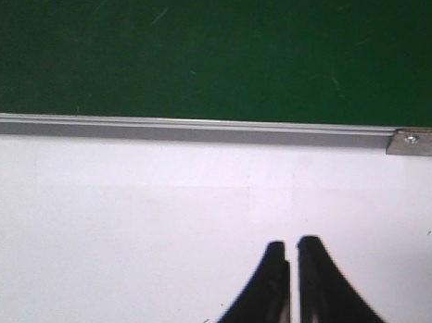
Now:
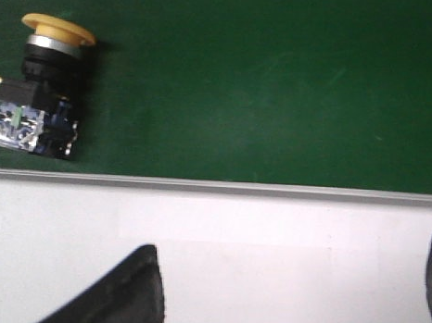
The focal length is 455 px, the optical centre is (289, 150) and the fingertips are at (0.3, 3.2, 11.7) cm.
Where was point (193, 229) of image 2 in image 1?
[113, 175]
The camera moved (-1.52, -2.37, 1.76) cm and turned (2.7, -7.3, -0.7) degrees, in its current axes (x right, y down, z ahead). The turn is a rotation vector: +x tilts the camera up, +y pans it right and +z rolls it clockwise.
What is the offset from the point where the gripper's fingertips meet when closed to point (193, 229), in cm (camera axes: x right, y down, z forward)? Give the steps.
In image 1: (113, 175)
Lens distortion: small
Corrected for the turn = (113, 175) rotated by (-2.7, 7.3, 0.7) degrees = (176, 193)
Disparity in y = 193 - 229 = -36 px
Pixels from centre = 193 - 150 = 43 px
Depth = (focal length · move down - pixels from centre · move ahead) / disparity = (455 · (-2.37) - 43 · 1.76) / (-36) = (-1078.35 - 75.68) / (-36) = -1154.03 / (-36) = 32.1 cm
Right of the camera = (x - centre x) · depth / focal length = (193 - 289) · 32.1 / 455 = -6.8 cm
Down from the camera = (y - centre y) · depth / focal length = (229 - 150) · 32.1 / 455 = 5.6 cm
Offset = (right, down, depth) - fingertips = (-6.8, 5.6, 32.1) - (0.3, 3.2, 11.7) = (-7.1, 2.4, 20.4) cm
Between the fingers? no
